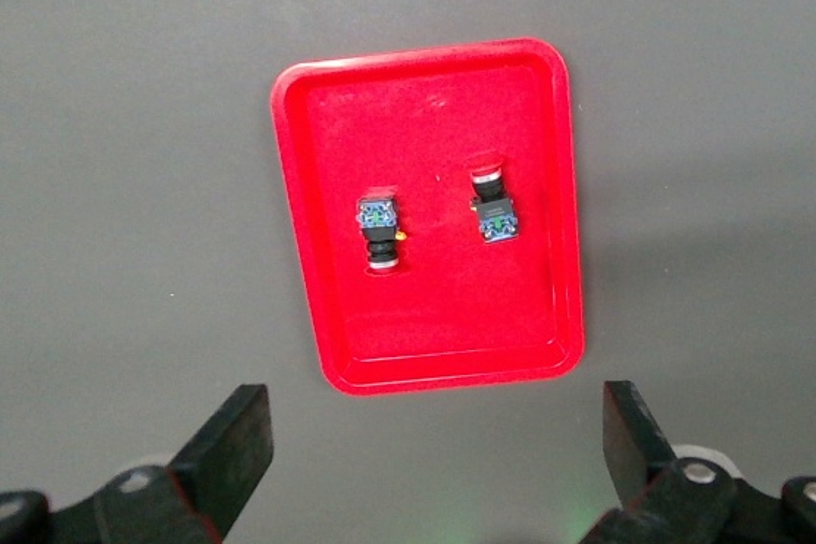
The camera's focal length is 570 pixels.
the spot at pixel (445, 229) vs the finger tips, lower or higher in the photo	higher
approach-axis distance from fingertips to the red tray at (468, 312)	416 millimeters
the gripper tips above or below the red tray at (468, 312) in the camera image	below
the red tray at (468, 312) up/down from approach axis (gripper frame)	down 85 millimeters
